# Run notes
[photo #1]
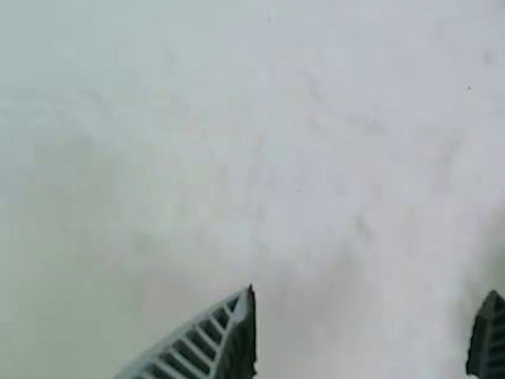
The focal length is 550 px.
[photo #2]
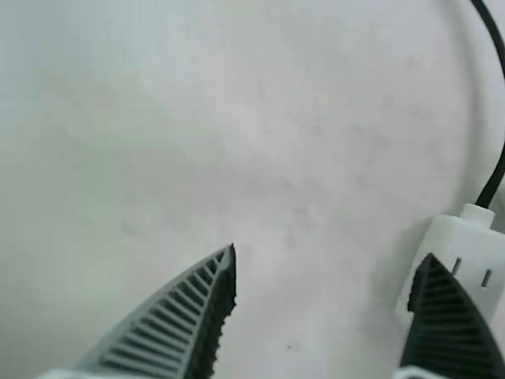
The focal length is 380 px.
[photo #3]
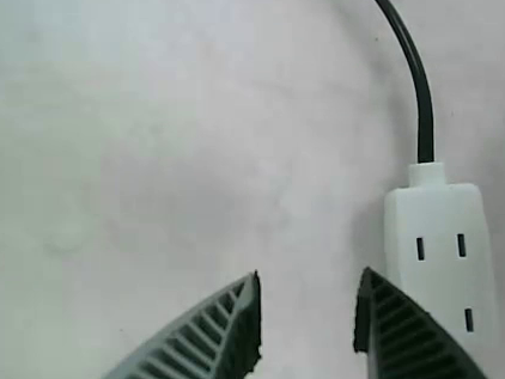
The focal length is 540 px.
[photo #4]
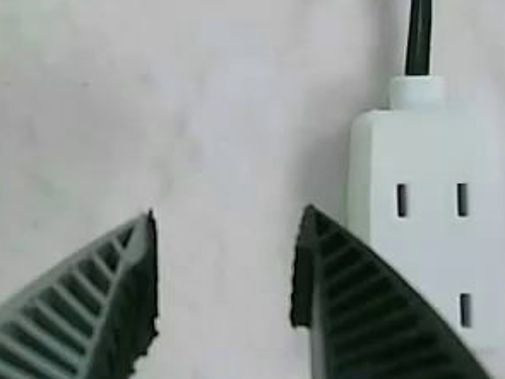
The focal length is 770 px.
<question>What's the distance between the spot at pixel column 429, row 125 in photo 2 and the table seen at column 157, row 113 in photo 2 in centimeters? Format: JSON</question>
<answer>{"result_cm": 11.9}</answer>
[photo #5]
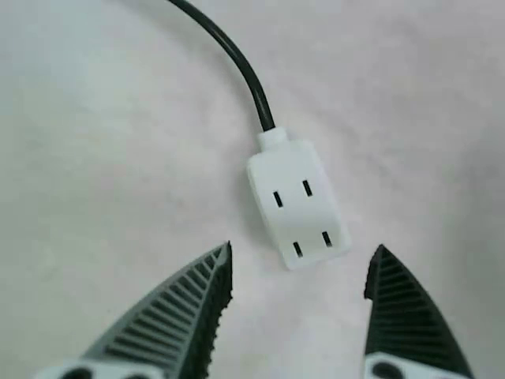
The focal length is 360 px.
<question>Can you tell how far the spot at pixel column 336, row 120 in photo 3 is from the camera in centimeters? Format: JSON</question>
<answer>{"result_cm": 17.8}</answer>
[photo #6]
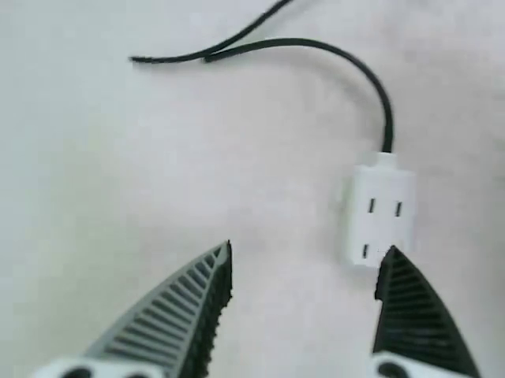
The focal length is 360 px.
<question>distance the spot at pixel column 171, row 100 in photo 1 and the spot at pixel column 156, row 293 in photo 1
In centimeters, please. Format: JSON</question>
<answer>{"result_cm": 7.7}</answer>
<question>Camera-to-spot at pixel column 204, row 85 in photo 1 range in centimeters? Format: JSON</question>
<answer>{"result_cm": 21.9}</answer>
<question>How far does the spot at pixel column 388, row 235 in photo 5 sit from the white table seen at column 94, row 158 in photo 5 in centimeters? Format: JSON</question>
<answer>{"result_cm": 13.5}</answer>
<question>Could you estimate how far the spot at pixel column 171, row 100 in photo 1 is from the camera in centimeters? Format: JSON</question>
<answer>{"result_cm": 22.0}</answer>
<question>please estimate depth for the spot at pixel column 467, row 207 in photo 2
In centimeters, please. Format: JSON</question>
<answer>{"result_cm": 15.2}</answer>
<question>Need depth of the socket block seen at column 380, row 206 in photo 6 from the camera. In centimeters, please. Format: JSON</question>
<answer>{"result_cm": 18.3}</answer>
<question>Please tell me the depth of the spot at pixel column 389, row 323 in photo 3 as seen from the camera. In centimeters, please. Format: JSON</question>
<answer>{"result_cm": 11.1}</answer>
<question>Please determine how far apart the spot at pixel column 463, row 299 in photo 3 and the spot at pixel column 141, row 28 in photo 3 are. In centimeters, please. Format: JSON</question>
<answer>{"result_cm": 13.6}</answer>
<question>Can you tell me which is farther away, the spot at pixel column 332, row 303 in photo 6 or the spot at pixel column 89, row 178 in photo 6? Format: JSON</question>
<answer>{"result": "spot at pixel column 89, row 178 in photo 6"}</answer>
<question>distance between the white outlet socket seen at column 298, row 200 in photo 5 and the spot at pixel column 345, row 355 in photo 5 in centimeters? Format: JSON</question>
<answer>{"result_cm": 8.7}</answer>
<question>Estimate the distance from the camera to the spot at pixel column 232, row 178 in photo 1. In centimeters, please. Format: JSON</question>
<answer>{"result_cm": 20.0}</answer>
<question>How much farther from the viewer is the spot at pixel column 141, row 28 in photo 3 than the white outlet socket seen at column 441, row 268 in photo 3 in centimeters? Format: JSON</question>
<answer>{"result_cm": 3.6}</answer>
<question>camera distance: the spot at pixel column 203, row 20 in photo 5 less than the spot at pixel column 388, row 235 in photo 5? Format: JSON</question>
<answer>{"result": true}</answer>
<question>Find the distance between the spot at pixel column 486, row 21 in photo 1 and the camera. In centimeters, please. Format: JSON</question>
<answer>{"result_cm": 20.2}</answer>
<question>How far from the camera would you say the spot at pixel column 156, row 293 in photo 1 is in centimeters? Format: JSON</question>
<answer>{"result_cm": 18.8}</answer>
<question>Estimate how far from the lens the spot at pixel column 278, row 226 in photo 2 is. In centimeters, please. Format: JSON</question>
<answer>{"result_cm": 16.9}</answer>
